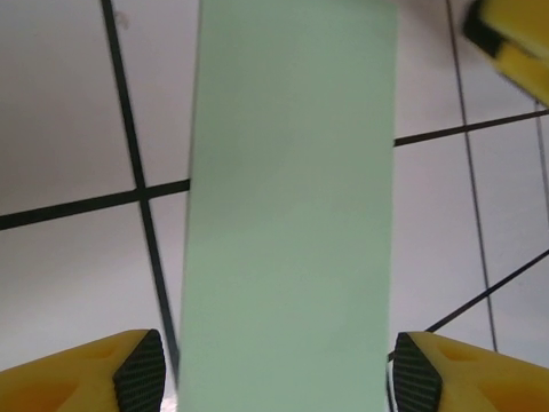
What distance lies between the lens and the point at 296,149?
185 millimetres

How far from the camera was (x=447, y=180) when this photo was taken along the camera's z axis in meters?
0.25

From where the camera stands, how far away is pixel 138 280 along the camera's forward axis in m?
0.14

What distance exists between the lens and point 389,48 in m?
0.22

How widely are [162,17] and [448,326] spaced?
212 millimetres

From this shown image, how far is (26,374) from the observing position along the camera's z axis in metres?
0.07

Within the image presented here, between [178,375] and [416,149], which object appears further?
[416,149]

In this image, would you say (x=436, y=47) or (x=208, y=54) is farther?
(x=436, y=47)

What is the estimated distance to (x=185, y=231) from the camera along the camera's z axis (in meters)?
0.15

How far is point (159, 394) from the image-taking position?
0.10 m

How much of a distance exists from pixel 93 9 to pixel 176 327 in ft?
0.34

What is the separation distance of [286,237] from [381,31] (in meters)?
0.12

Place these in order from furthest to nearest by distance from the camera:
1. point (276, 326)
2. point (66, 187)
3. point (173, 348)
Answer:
point (276, 326)
point (173, 348)
point (66, 187)

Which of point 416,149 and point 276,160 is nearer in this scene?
point 276,160

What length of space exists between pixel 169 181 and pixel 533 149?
278mm

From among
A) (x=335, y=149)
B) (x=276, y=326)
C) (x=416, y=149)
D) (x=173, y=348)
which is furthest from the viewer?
(x=416, y=149)

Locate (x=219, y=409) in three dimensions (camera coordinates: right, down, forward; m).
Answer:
(-0.020, 0.072, 0.163)

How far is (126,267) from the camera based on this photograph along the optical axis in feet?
0.47

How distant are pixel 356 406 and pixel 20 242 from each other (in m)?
0.16

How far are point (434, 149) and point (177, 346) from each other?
0.17 m

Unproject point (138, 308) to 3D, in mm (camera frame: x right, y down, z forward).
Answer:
(-43, 33, 145)

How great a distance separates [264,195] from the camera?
0.576 ft

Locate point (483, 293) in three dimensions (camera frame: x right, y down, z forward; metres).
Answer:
(0.125, 0.052, 0.273)
